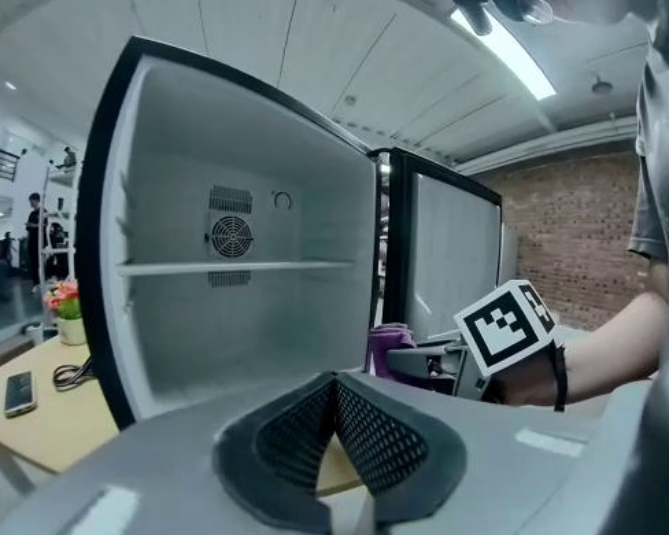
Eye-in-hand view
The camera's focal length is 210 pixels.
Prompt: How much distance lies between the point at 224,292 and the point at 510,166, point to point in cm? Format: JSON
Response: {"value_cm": 370.9}

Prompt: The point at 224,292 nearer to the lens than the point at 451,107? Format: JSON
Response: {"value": true}

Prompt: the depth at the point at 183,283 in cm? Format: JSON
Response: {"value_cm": 32.4}

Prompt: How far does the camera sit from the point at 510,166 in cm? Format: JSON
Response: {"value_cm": 232.0}

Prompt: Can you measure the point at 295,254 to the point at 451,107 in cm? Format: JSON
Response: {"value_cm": 283.2}

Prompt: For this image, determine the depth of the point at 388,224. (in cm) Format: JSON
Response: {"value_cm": 37.0}

